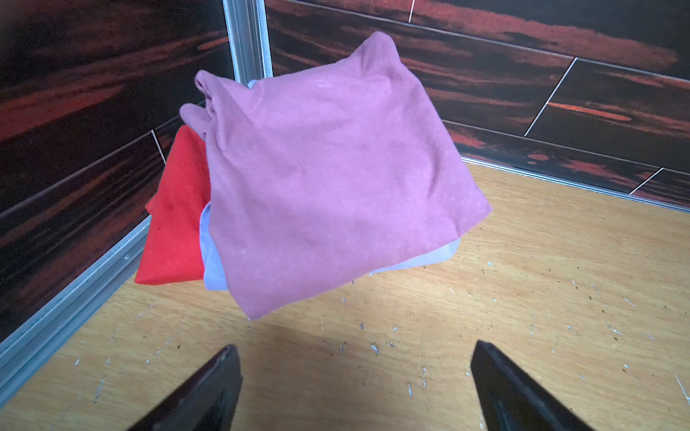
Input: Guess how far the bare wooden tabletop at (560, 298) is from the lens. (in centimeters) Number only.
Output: 23.5
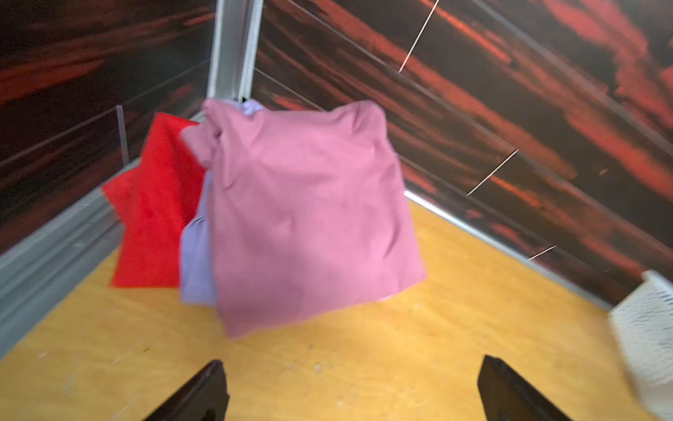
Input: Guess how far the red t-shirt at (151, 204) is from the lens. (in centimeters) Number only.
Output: 22.7
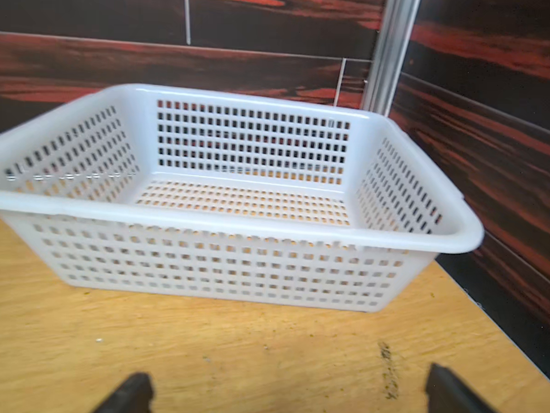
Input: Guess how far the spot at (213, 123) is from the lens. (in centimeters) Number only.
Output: 39.7
